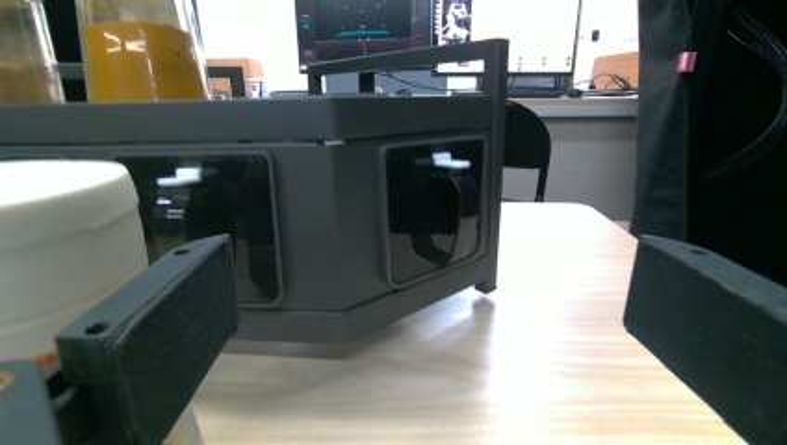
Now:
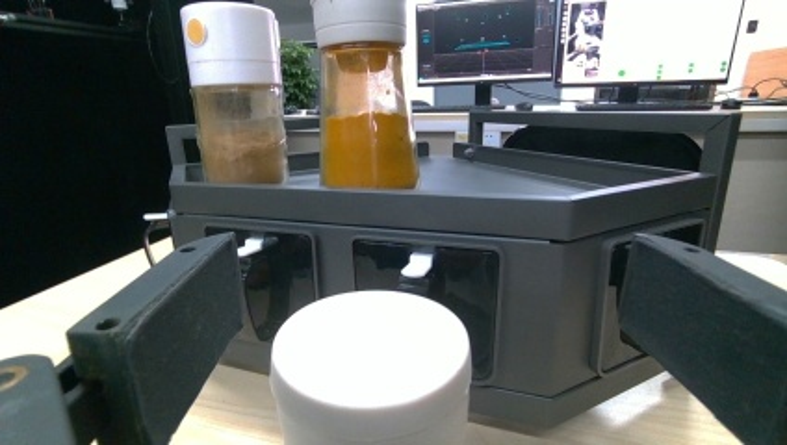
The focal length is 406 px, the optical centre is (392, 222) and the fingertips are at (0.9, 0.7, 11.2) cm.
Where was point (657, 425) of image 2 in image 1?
[461, 335]
